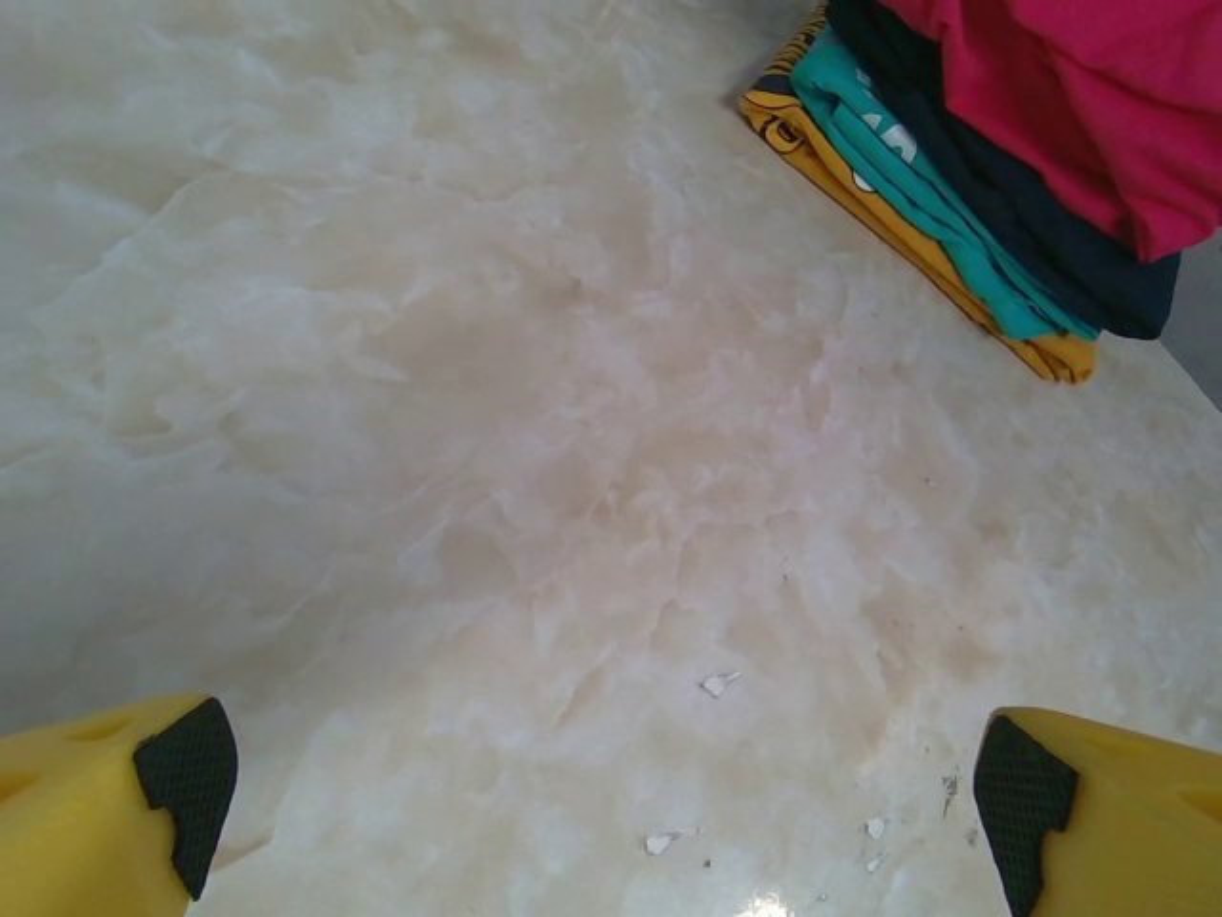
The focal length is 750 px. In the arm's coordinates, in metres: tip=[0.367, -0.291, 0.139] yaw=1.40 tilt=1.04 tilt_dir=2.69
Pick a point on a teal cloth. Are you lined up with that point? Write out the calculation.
Teal cloth: pixel (881, 151)
Going straight down, the gripper lands at: (396, 815)
Offset right in the picture: about 0.182 m
Offset up in the picture: about 0.299 m
Picture right, in the arm's axes = (cos(yaw), sin(yaw)) = (cos(1.40), sin(1.40)) = (0.170, 0.985)
Picture up, in the arm's axes = (-sin(yaw), cos(yaw)) = (-0.985, 0.170)
Move = offset right * picture right + offset up * picture up = 0.182 * (0.170, 0.985) + 0.299 * (-0.985, 0.170) = (-0.264, 0.230) m
New position = tip + move = (0.367, -0.291) + (-0.264, 0.230) = (0.103, -0.061) m
Distance to move = sqrt((-0.264)^2 + 0.230^2) = 0.350 m
Lined up (within 0.02 m)? 0.350 >= 0.02, so no
